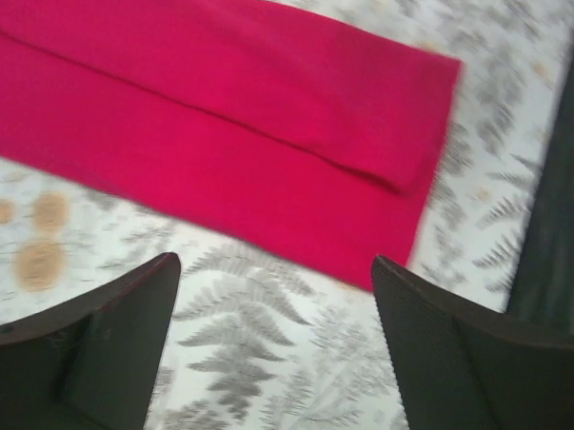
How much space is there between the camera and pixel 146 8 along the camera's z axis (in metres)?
0.315

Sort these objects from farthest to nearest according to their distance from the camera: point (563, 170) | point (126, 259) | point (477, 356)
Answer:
point (563, 170)
point (126, 259)
point (477, 356)

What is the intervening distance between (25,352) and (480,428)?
83 mm

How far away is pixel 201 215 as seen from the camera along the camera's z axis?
283 millimetres

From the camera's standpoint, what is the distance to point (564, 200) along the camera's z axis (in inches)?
11.65

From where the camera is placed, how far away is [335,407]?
25.8 cm

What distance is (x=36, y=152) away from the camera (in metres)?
0.289

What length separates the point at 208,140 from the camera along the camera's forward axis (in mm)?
294

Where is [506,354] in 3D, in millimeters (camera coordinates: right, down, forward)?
(36, 23, 61)

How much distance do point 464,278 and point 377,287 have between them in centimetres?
17.3

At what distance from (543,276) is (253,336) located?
0.220 m

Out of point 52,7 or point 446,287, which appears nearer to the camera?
point 446,287

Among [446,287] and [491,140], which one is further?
[491,140]

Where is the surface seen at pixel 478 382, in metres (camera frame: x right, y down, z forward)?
(0.036, 0.031, 0.070)

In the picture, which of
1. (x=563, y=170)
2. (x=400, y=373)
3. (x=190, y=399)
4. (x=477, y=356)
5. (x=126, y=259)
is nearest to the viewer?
(x=477, y=356)

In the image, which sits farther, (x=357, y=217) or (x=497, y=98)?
(x=497, y=98)

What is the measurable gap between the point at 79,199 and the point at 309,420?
0.781 ft

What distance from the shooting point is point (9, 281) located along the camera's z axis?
0.271 meters

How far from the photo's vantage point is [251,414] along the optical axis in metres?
0.255

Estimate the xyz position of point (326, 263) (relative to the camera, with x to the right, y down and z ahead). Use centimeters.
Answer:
(2.9, 3.6, 27.7)

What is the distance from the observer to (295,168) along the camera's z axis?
0.291 m

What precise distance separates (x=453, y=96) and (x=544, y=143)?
0.270ft
